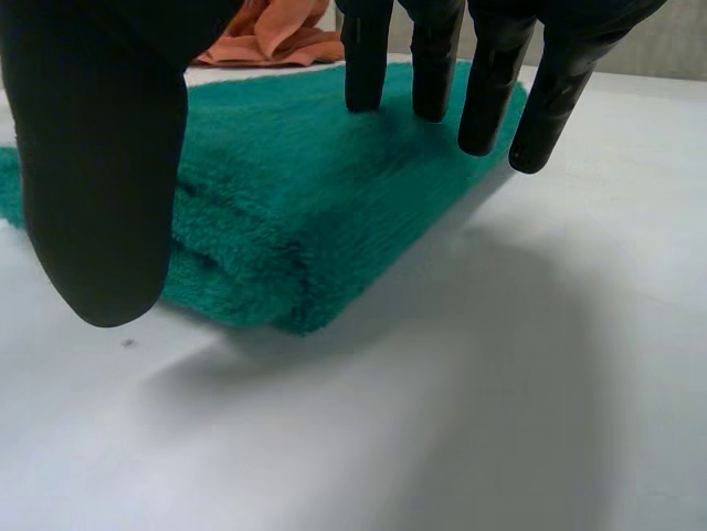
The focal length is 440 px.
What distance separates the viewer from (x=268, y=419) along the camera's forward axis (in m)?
0.11

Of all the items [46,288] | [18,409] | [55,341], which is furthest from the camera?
[46,288]

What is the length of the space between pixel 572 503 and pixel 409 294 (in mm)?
77

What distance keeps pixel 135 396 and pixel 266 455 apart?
4.1 centimetres

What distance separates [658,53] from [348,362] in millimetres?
649

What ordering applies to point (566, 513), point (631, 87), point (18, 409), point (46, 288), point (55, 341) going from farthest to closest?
1. point (631, 87)
2. point (46, 288)
3. point (55, 341)
4. point (18, 409)
5. point (566, 513)

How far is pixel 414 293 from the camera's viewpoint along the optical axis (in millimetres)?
150

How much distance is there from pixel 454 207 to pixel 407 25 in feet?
2.28

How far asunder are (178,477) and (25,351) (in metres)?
0.07

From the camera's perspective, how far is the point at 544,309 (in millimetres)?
142

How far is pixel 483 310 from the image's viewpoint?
142 millimetres

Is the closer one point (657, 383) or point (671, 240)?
point (657, 383)

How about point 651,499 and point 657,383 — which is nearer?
point 651,499

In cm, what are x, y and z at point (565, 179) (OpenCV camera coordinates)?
(11.9, -4.5, 23.9)

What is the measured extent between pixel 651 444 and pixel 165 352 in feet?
0.42

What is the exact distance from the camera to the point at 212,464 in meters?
0.10

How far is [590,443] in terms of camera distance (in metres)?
0.10

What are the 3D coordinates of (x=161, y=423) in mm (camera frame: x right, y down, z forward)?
(-46, 39, 106)

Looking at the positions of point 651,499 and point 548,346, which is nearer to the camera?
point 651,499

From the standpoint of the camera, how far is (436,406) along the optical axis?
0.358 feet

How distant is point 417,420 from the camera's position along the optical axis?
106 mm

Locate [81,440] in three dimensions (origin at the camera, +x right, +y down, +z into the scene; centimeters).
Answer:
(-6.3, 4.2, 10.2)

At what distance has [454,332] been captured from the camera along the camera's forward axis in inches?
5.23
